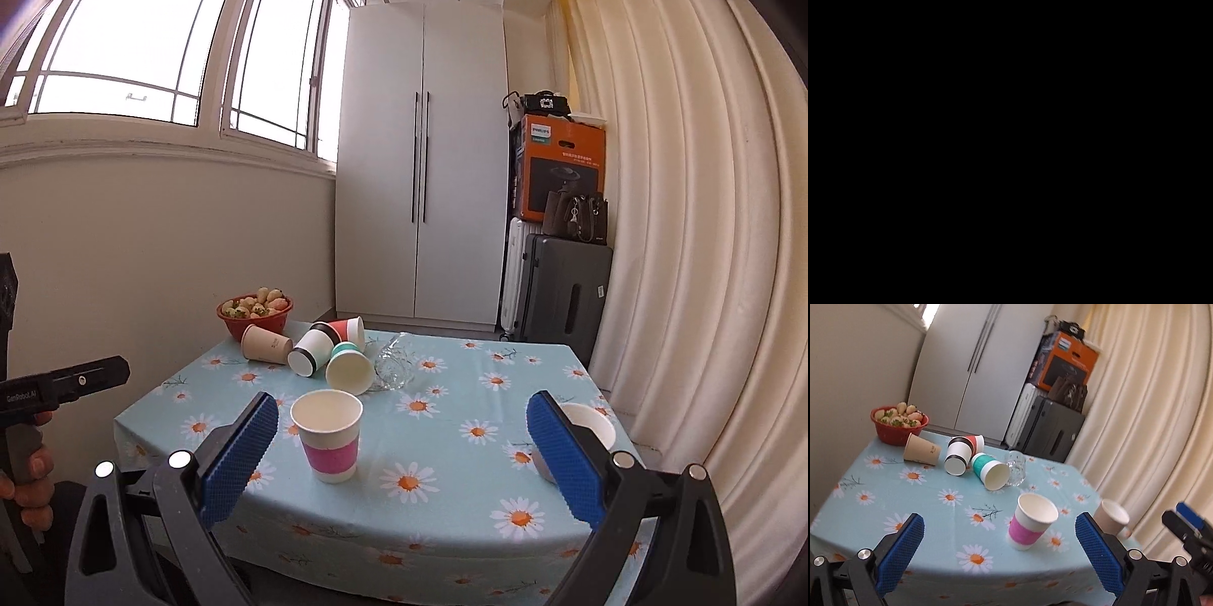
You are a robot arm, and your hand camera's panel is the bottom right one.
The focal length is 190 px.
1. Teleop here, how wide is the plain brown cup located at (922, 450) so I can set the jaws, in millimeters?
61
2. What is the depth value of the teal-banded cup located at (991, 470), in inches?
17.2
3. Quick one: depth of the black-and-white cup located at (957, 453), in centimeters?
45.7
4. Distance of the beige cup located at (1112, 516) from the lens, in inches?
15.9
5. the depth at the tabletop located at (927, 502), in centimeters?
35.0
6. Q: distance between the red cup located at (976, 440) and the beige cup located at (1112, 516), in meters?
0.429
